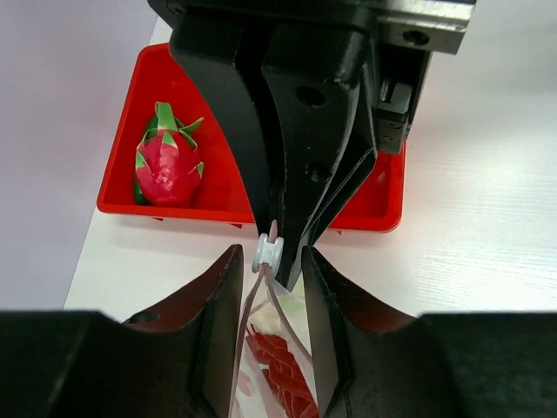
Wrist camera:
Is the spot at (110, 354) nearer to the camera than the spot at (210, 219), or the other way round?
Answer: spot at (110, 354)
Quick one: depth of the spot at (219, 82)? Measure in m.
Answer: 0.091
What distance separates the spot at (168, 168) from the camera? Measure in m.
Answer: 0.469
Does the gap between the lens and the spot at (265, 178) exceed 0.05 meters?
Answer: Yes
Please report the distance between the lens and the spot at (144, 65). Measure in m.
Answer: 0.570
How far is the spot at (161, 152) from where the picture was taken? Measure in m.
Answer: 0.469
